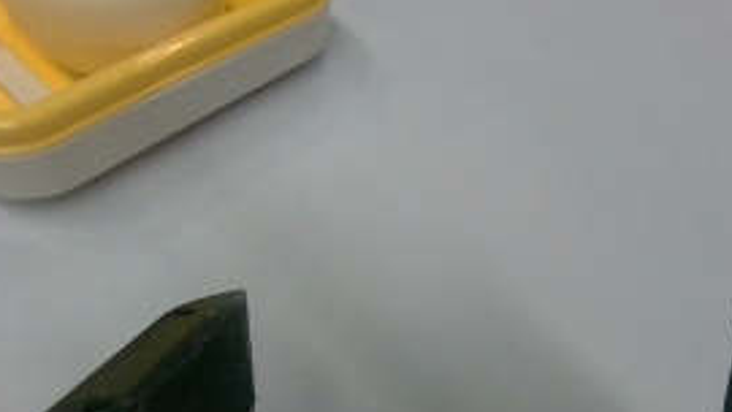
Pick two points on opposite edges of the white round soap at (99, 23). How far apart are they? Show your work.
Actual span ~ 5.2 cm
Edges: (14, 23), (199, 23)
Apparent span = 199 - 14 = 185 px
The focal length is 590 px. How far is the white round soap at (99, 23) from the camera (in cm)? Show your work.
Distance from the camera = focal length * actual span / apparent span = 590 * 5.2 / 185 = 16.6 cm
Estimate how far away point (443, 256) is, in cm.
20.0
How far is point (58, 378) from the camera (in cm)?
15.4
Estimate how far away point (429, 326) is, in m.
0.187
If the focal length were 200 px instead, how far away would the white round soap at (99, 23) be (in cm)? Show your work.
Distance from the camera = focal length * actual span / apparent span = 200 * 5.2 / 185 = 5.6 cm
